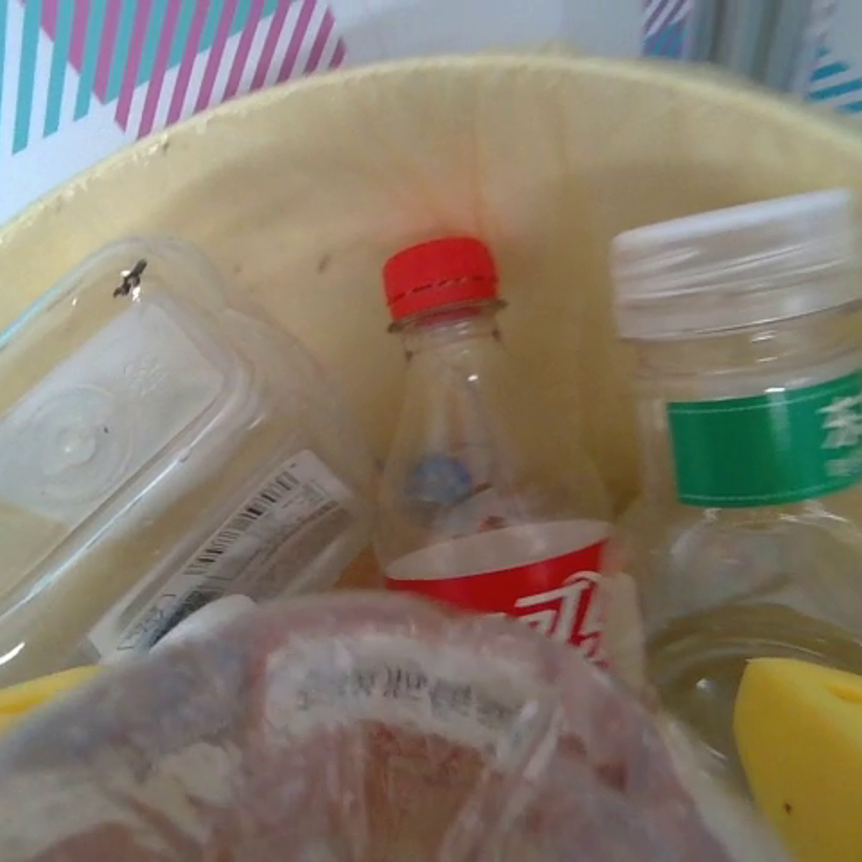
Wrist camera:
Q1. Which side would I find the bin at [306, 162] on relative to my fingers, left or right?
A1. Left.

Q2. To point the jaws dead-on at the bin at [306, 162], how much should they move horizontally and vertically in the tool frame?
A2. 3.4 centimetres left, 5.3 centimetres up.

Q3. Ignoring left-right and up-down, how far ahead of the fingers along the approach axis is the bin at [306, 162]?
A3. 14.3 centimetres.

